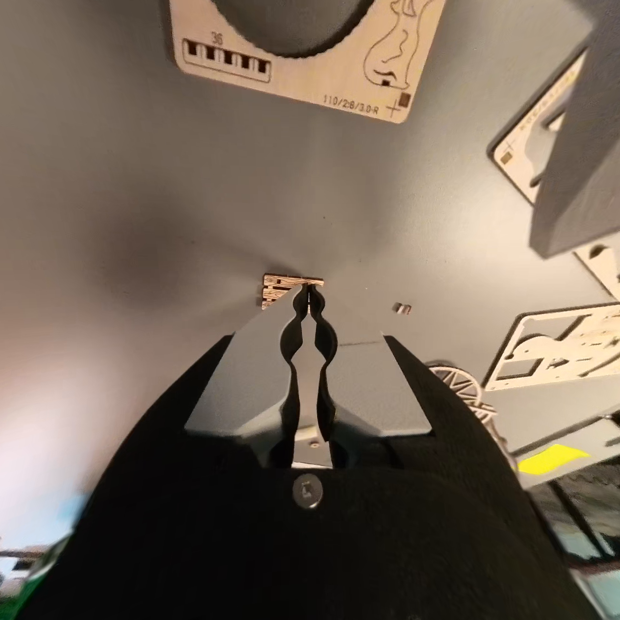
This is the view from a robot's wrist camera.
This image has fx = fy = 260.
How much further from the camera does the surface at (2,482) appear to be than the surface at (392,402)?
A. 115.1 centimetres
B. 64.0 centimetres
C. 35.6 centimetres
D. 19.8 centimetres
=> D.
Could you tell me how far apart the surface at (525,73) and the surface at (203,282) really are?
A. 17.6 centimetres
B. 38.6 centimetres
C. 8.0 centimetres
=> A.
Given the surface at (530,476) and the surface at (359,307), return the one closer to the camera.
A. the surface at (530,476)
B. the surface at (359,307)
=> B.
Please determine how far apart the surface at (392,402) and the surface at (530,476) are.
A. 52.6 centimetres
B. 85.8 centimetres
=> A.
